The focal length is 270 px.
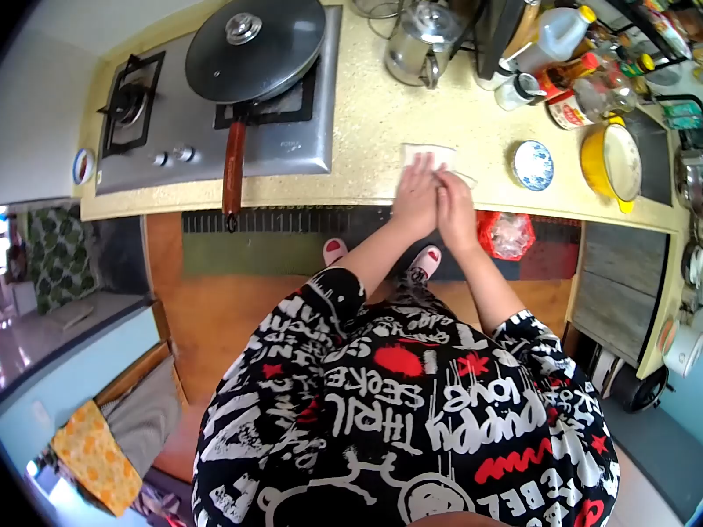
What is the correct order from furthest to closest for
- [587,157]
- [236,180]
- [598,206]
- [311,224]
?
[311,224], [598,206], [587,157], [236,180]

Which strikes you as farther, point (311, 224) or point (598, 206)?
point (311, 224)

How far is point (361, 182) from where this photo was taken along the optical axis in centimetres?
53.1

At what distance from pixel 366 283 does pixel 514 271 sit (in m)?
1.376

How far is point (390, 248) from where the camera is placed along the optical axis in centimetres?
45.0

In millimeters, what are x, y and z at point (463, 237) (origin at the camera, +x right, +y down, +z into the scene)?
(197, -46, 448)

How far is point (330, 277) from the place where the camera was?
391 mm

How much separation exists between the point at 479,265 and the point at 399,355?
0.817ft

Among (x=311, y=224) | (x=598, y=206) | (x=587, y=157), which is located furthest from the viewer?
(x=311, y=224)

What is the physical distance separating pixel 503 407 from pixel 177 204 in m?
0.729

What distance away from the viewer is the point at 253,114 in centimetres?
47.4

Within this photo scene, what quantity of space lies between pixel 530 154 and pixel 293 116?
531 mm

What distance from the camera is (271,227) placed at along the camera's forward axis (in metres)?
1.412

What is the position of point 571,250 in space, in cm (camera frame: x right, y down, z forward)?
(144.1, -6.8, 135.9)

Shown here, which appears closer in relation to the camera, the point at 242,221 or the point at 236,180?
the point at 236,180

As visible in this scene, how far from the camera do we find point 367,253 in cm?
44.9

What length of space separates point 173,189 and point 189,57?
317 millimetres

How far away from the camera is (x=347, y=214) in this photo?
1389 mm

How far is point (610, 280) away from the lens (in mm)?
954

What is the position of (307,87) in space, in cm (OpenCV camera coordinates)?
(-9.9, -36.6, 47.8)

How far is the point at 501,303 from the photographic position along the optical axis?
39.8 centimetres

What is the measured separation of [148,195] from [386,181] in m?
0.610

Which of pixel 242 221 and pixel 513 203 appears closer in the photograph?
pixel 513 203
